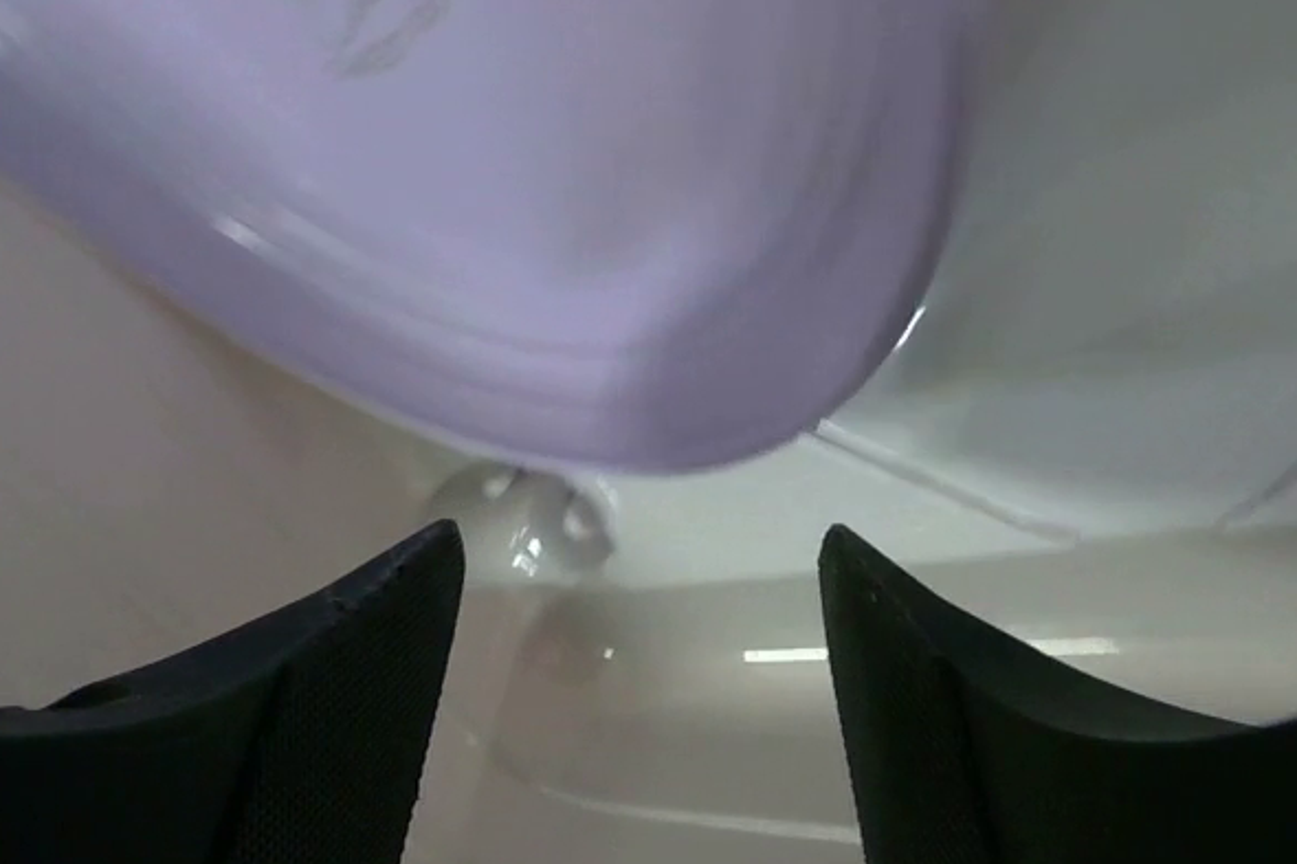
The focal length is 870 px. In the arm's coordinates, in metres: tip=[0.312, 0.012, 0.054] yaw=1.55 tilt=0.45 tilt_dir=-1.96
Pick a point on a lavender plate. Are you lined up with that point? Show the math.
Lavender plate: at (524, 172)
Where the gripper would land: (715, 423)
Gap right in the picture: about -0.036 m
Gap up in the picture: about 0.047 m
Picture right, in the arm's axes = (cos(yaw), sin(yaw)) = (cos(1.55), sin(1.55)) = (0.021, 1.000)
Picture up, in the arm's axes = (-sin(yaw), cos(yaw)) = (-1.000, 0.021)
Move = gap right * picture right + gap up * picture up = -0.036 * (0.021, 1.000) + 0.047 * (-1.000, 0.021) = (-0.048, -0.035) m
New position = tip + move = (0.312, 0.012) + (-0.048, -0.035) = (0.264, -0.023) m
Length of the move = sqrt((-0.048)^2 + (-0.035)^2) = 0.059 m
Lined up (within 0.02 m)? 0.059 >= 0.02, so no
